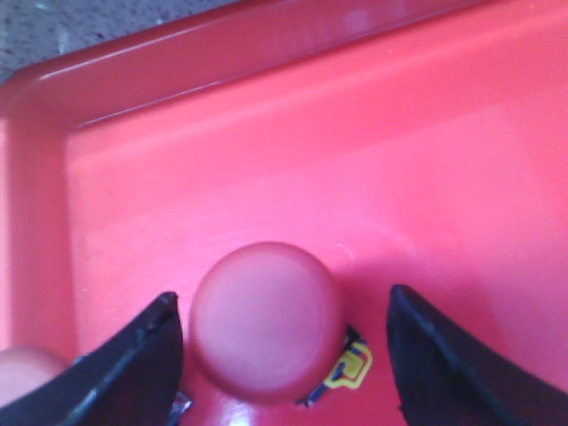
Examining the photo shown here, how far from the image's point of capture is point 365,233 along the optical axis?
7.35 inches

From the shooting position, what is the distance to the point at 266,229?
19.3 centimetres

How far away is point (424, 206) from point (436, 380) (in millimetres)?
112

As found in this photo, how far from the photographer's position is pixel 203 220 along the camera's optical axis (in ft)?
0.654

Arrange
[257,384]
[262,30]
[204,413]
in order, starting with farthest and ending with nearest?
[262,30]
[204,413]
[257,384]

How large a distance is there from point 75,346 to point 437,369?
0.505ft

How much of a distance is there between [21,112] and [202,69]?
0.276 ft

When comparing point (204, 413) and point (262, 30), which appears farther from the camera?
point (262, 30)

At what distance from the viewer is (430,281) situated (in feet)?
0.577

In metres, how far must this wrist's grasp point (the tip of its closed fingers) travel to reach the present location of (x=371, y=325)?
0.067

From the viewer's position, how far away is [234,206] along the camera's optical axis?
20.0 cm

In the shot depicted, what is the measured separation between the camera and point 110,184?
213mm

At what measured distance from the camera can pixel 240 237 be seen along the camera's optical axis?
0.636 feet

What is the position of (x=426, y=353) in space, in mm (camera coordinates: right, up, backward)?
(29, -30, -89)

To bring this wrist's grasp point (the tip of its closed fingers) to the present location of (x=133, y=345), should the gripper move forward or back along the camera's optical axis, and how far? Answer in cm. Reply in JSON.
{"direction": "back", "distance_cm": 3.2}

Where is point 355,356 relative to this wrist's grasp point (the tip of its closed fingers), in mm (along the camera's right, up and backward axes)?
(19, -14, -16)

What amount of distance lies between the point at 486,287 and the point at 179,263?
0.127 metres

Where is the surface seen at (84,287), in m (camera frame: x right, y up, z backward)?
(-0.087, -0.037, -0.195)

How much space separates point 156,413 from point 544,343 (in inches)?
5.57

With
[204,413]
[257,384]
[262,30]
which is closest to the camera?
[257,384]

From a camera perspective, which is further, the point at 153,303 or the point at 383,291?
the point at 383,291

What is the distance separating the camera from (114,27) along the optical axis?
0.549 ft

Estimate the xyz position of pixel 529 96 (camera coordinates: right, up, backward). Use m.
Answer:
(0.113, 0.048, -0.200)

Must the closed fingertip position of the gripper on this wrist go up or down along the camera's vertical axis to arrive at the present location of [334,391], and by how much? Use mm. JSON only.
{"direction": "down", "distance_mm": 40}

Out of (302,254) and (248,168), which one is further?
(248,168)

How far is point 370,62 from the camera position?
0.712 ft

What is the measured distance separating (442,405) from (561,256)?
0.122 metres
